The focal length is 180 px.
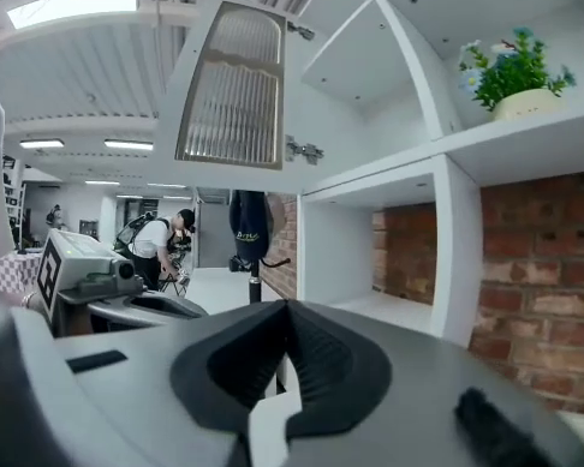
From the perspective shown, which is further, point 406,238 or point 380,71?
point 406,238

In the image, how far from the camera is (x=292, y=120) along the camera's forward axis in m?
0.372

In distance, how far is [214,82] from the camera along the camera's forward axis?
0.296 meters

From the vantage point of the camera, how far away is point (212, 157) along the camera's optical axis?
305 mm

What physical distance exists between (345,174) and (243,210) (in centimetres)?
42.6

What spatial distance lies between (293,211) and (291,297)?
1.725 feet

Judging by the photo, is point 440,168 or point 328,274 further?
point 328,274

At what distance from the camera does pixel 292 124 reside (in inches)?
14.63

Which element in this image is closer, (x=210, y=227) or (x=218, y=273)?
(x=218, y=273)

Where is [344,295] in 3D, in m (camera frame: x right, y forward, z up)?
(0.129, 0.439, -0.157)

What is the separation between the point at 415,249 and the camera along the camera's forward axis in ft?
1.469

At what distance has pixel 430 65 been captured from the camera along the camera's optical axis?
15.1 cm

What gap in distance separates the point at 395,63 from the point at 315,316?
0.538 metres

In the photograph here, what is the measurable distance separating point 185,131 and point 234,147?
0.102 metres

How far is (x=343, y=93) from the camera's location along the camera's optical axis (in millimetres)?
423

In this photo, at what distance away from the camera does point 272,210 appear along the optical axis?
679 mm

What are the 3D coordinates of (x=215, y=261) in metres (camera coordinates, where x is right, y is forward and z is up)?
(-0.978, 2.241, -0.371)

